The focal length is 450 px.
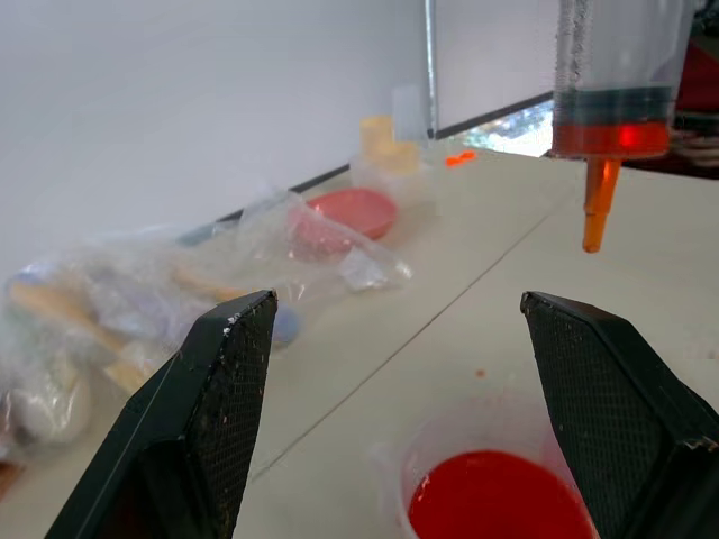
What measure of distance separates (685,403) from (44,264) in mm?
583

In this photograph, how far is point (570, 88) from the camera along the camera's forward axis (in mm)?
156

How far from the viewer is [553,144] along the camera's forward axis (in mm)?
171

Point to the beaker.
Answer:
(494, 494)

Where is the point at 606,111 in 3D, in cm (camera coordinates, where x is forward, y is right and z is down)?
(15.1, 8.7, -5.6)

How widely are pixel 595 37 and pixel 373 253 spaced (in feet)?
1.161

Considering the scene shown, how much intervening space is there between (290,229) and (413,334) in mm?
217

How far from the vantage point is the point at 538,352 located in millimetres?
97

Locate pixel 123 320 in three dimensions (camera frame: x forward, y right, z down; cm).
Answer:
(41.3, -21.9, 4.6)

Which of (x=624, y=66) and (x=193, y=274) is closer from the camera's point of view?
(x=624, y=66)

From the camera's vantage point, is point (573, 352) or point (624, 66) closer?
point (573, 352)

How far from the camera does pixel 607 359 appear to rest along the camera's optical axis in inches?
2.75

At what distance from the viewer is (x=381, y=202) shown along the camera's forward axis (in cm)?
61.4

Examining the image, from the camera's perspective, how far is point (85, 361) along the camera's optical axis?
0.381 m

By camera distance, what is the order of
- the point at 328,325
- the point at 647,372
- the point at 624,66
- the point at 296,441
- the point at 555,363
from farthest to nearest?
1. the point at 328,325
2. the point at 296,441
3. the point at 624,66
4. the point at 555,363
5. the point at 647,372

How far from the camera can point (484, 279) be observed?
1.604 ft

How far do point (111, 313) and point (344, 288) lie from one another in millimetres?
234

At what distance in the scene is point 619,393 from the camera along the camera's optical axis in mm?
67
